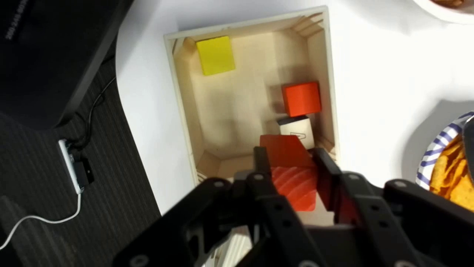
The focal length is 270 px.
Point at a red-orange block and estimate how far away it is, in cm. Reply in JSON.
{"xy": [293, 177], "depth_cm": 15.3}
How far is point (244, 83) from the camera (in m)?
0.283
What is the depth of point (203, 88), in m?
0.284
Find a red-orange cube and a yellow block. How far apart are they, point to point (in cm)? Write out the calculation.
Red-orange cube: pixel (302, 99), depth ≈ 25.6 cm
Yellow block: pixel (216, 56), depth ≈ 24.9 cm
Offset in the image plane ≈ 9.0 cm
Depth offset = 25.6 - 24.9 = 0.7 cm
Straight-line distance = sqrt(offset in the image plane^2 + depth offset^2) = sqrt(9.0^2 + 0.7^2) = 9.0 cm
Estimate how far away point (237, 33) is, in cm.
25.3
